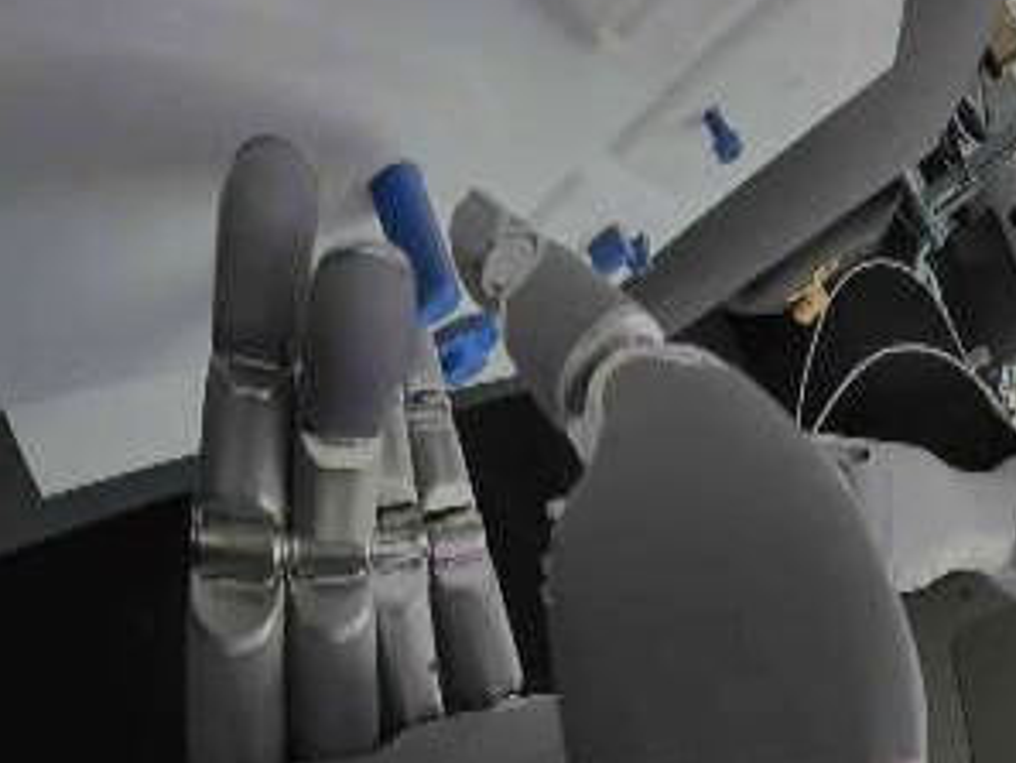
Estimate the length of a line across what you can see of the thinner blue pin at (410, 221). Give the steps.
Real size ≈ 3.9 cm
Opposite edges: (390, 169), (447, 312)
Size in pixels = √((447 − 390)² + (312 − 169)²) = 154 px
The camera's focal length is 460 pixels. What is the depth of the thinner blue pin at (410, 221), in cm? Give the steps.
Distance = focal length × real size ÷ size in pixels = 460 × 3.9 ÷ 154 = 11.6 cm
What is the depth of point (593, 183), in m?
0.203
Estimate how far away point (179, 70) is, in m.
0.070
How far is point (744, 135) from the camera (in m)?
0.218
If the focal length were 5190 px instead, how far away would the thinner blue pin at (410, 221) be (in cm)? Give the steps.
Distance = focal length × real size ÷ size in pixels = 5190 × 3.9 ÷ 154 = 131.4 cm
